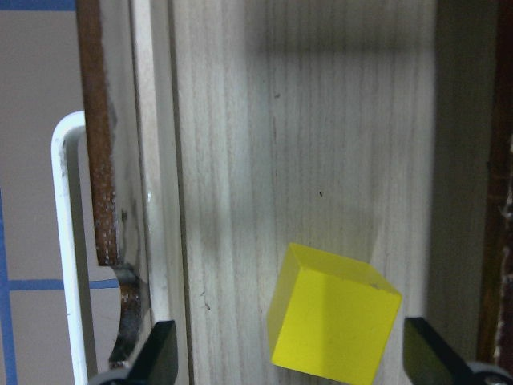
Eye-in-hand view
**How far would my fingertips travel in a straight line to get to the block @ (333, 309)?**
~0.03 meters.

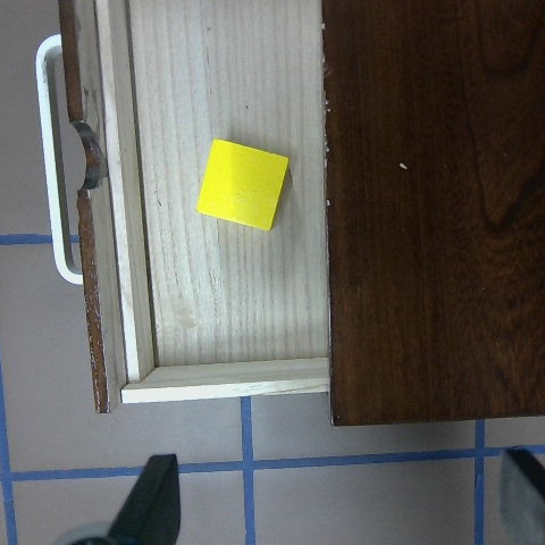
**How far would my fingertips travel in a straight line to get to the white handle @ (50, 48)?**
~0.33 meters.

